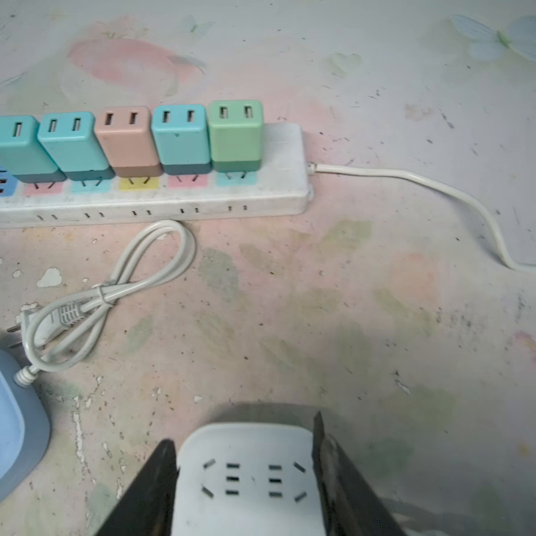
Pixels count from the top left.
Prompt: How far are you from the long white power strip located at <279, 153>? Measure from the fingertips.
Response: 23.5 centimeters.

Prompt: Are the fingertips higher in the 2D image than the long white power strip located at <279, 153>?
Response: No.

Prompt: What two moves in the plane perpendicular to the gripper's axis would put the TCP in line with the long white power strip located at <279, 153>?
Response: Right 3.6 centimeters, up 6.1 centimeters.

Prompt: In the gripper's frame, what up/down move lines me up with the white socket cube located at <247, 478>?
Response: Down 8.9 centimeters.

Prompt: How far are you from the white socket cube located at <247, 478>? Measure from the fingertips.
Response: 10.1 centimeters.

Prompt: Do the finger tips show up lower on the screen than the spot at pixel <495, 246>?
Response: Yes.

